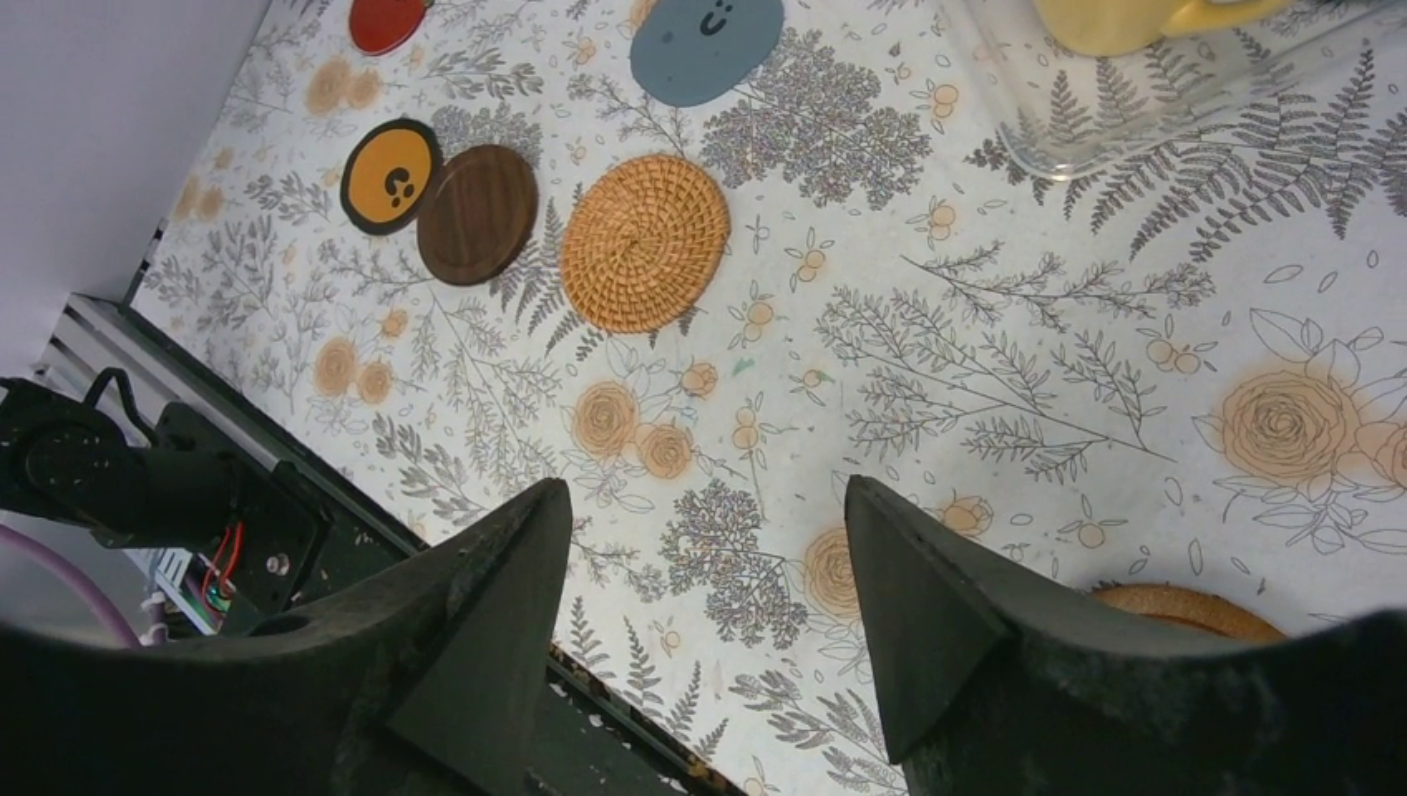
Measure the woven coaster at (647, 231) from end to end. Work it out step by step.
Real span ≈ 9.8 cm
Edge pixels: (601, 327), (684, 161)
Span in pixels = √((684 - 601)² + (327 - 161)²) = 186 px
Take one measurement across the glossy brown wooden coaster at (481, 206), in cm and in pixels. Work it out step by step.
Real span ≈ 8.8 cm
Edge pixels: (451, 283), (505, 147)
Span in pixels = √((505 - 451)² + (283 - 147)²) = 146 px
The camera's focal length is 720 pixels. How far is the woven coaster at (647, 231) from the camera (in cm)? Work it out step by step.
Distance = focal length × real span / span in pixels = 720 × 9.8 / 186 = 37.9 cm
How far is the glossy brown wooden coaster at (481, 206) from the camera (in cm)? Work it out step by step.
Distance = focal length × real span / span in pixels = 720 × 8.8 / 146 = 43.4 cm
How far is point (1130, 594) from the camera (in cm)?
26.2
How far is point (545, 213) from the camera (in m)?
0.42
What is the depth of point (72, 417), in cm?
38.5
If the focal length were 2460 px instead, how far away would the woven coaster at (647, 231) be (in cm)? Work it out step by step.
Distance = focal length × real span / span in pixels = 2460 × 9.8 / 186 = 129.6 cm
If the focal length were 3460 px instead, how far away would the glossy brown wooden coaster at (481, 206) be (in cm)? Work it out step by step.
Distance = focal length × real span / span in pixels = 3460 × 8.8 / 146 = 208.5 cm
